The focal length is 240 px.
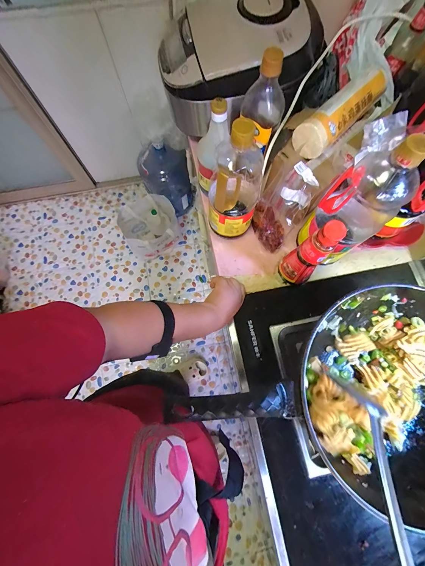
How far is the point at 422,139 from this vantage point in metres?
0.285

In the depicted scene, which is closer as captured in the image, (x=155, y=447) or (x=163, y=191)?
(x=155, y=447)

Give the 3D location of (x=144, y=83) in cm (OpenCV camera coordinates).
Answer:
(-28.8, -84.7, 100.9)

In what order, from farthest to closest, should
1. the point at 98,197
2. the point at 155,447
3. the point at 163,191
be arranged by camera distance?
the point at 98,197
the point at 163,191
the point at 155,447

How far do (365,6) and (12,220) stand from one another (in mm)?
1779

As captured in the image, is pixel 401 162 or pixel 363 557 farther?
pixel 363 557

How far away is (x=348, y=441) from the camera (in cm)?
37.1

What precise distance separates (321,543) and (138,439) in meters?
0.450

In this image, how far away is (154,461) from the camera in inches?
8.97

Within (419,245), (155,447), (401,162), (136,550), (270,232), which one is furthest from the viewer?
(419,245)

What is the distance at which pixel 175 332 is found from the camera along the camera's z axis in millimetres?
390

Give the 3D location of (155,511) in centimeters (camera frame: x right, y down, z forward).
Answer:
(-4.8, 19.4, 20.2)

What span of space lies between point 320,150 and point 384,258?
0.987 ft

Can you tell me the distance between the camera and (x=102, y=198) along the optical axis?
149.6cm

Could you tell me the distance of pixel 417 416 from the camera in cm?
42.2

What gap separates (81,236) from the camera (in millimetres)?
1424

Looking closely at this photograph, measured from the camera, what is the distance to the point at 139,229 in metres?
1.313

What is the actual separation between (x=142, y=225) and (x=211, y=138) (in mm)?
926

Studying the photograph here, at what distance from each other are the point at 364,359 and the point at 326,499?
0.265 meters

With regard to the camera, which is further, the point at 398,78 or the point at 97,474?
the point at 398,78

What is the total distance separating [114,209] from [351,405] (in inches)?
59.83

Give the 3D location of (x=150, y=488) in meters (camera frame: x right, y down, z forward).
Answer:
(-0.054, 0.178, 0.206)

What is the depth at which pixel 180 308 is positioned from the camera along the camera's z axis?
410mm
